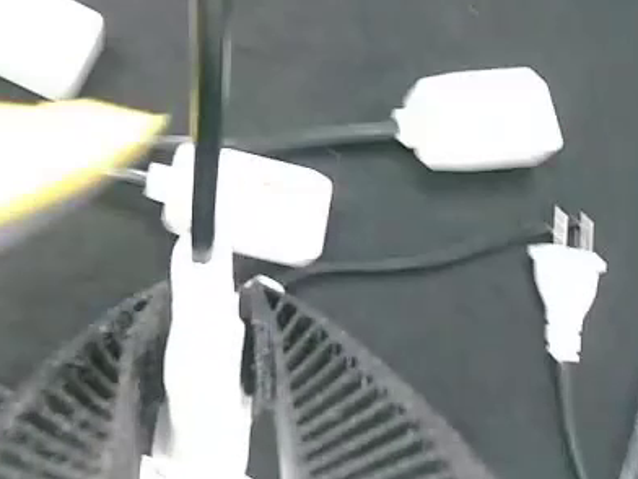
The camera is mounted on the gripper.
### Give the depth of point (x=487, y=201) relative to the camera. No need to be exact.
The camera is 28 cm from point (x=487, y=201).

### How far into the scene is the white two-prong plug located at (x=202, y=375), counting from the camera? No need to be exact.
Approximately 12 cm.

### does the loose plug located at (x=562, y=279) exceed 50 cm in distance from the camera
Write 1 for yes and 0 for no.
0

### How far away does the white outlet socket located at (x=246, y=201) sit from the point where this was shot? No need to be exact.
Looks like 24 cm.

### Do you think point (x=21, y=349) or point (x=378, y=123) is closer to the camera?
The closer one is point (x=21, y=349).

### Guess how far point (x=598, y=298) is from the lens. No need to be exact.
Around 29 cm.

